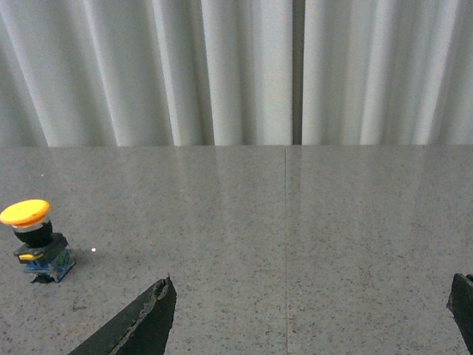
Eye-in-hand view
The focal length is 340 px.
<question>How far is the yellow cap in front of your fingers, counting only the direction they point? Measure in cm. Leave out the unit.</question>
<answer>19.3</answer>
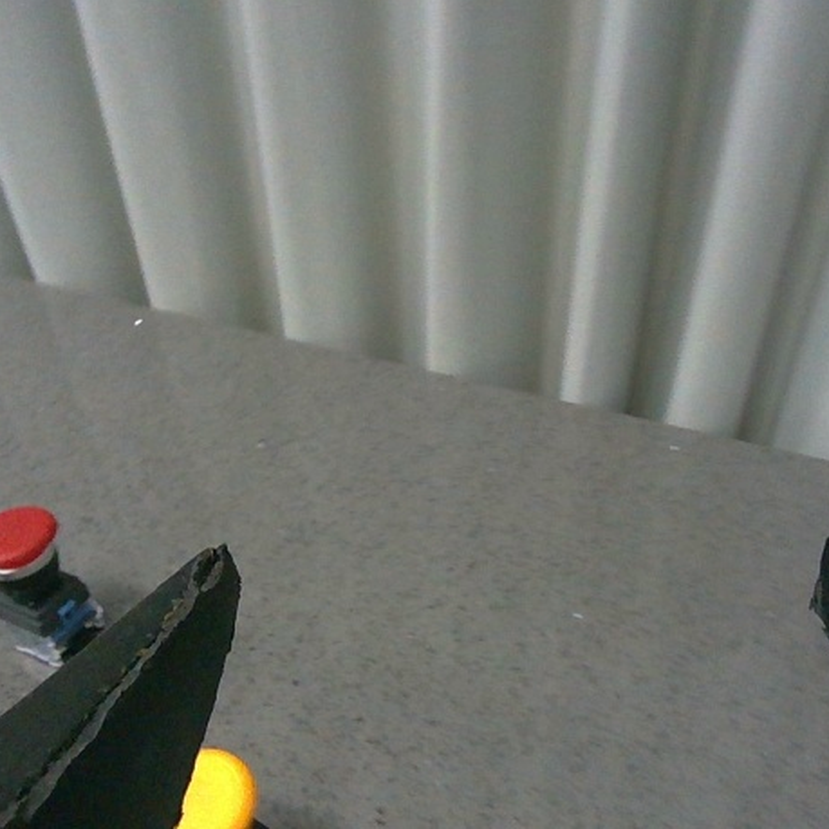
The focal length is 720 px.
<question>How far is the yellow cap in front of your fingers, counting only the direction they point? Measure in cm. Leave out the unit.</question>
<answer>6.2</answer>
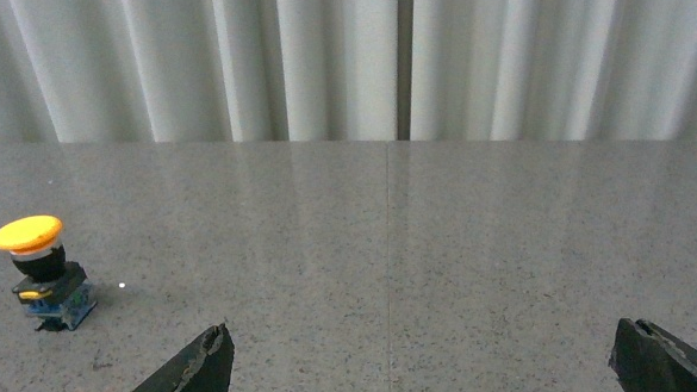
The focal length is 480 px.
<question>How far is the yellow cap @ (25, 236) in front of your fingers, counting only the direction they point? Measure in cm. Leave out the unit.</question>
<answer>19.1</answer>
